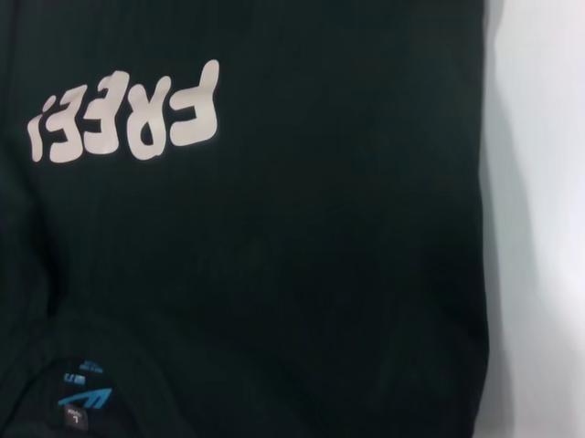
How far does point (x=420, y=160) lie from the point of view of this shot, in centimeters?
24.0 centimeters
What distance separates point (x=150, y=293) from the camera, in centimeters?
31.0 centimeters
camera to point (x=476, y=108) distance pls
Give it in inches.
9.1 inches
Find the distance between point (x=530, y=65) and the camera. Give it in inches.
9.1 inches
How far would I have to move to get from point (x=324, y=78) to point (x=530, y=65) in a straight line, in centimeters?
9.2 centimeters
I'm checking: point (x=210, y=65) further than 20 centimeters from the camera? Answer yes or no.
yes
